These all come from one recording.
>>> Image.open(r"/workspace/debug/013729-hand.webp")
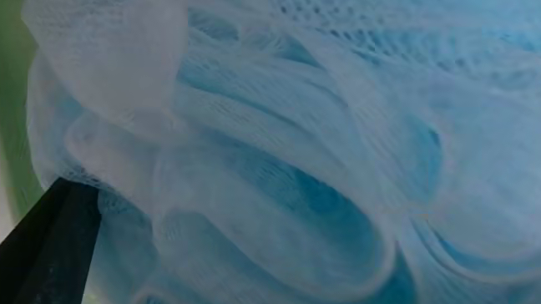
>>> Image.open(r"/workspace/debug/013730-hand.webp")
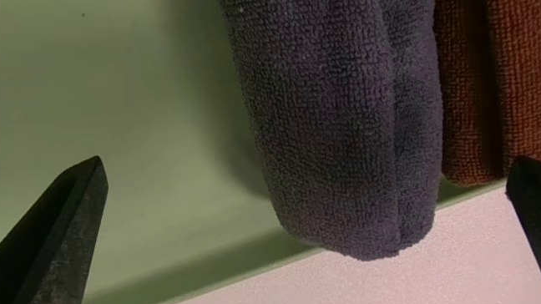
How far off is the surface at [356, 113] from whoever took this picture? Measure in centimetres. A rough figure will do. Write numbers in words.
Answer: Thirteen centimetres
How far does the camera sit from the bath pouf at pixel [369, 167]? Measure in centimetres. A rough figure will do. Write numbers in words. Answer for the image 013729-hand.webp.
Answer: Eight centimetres
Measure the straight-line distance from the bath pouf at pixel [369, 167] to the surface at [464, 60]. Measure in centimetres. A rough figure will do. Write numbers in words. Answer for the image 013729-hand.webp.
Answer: Two centimetres
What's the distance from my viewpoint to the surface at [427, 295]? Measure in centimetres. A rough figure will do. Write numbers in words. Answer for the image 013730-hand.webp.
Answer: Twenty-two centimetres
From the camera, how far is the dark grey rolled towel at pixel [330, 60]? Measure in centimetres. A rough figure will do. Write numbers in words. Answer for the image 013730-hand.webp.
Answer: Thirteen centimetres
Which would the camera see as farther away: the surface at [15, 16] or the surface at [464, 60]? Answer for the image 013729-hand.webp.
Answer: The surface at [15, 16]
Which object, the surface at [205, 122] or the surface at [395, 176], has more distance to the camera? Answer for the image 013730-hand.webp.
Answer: The surface at [205, 122]
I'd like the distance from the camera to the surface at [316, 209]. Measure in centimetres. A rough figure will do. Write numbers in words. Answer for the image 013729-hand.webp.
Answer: Nine centimetres
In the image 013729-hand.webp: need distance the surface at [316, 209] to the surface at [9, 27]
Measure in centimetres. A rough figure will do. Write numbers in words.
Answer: Thirteen centimetres
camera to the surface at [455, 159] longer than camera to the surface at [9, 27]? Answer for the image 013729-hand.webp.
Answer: No
